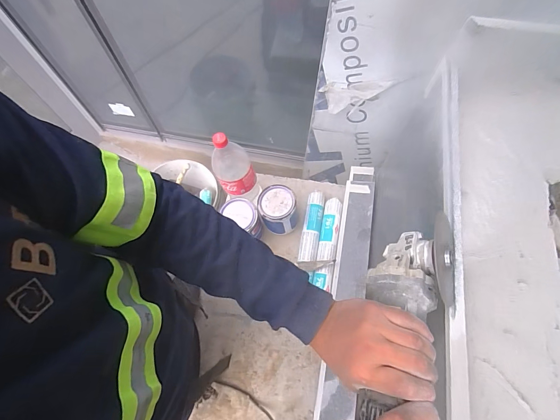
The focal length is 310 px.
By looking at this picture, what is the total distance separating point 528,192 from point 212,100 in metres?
1.313

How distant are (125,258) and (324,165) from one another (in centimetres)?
91.8

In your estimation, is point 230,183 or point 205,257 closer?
point 205,257

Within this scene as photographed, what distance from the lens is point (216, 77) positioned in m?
1.495

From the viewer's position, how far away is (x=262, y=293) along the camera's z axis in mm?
336

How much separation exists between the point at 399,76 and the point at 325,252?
490 millimetres

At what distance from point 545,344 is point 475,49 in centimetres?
43.3

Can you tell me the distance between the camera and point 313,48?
1.159m

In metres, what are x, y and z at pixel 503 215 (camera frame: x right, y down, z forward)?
(0.328, 0.007, 0.453)

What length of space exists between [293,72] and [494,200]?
1.020 meters

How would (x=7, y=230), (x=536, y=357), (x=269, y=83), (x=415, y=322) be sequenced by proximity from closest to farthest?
(x=7, y=230) < (x=415, y=322) < (x=536, y=357) < (x=269, y=83)

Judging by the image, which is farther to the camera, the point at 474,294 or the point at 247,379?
the point at 247,379

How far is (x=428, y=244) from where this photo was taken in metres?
0.364

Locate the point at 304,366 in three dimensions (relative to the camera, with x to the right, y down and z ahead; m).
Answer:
(0.058, 0.374, 0.738)

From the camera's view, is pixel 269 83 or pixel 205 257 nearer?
pixel 205 257

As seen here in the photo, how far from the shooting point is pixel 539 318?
39.2 centimetres

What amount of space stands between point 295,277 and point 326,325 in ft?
0.201

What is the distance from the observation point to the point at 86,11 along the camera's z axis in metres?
0.876

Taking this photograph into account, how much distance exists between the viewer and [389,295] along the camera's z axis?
339 millimetres

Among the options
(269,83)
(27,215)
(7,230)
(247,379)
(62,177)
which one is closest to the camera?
(7,230)

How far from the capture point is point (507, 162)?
48.2 cm

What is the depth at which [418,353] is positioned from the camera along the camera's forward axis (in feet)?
0.938

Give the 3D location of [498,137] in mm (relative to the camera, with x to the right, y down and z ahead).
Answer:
(354, -118, 502)
